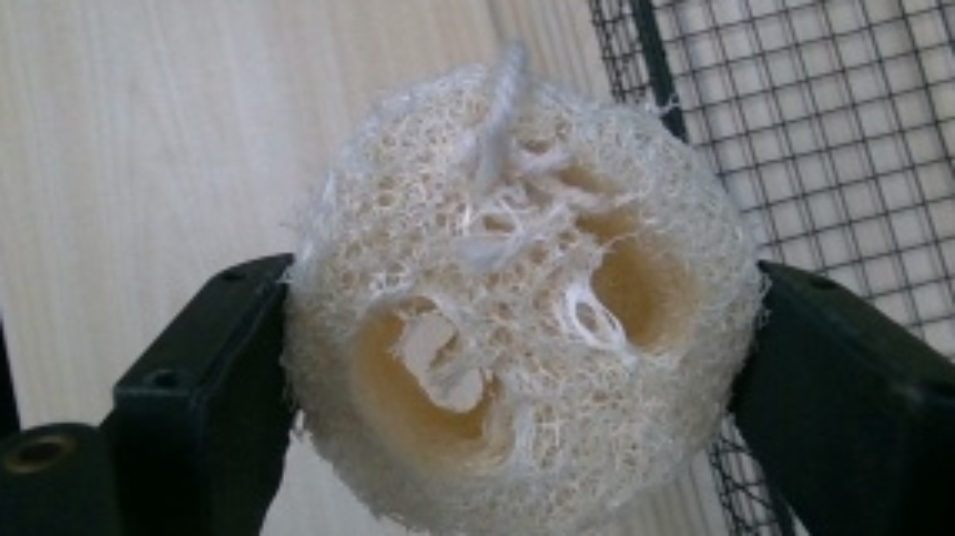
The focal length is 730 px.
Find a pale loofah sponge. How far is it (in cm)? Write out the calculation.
Location: (527, 287)
Opposite edges: (418, 527), (607, 108)
Apparent size = √((607 - 418)² + (527 - 108)²) = 460 px
Physical size ≈ 5.2 cm
Depth = focal length · physical size / apparent size = 730 · 5.2 / 460 = 8.3 cm
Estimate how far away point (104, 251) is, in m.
0.272
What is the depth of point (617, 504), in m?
0.078
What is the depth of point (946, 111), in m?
0.250
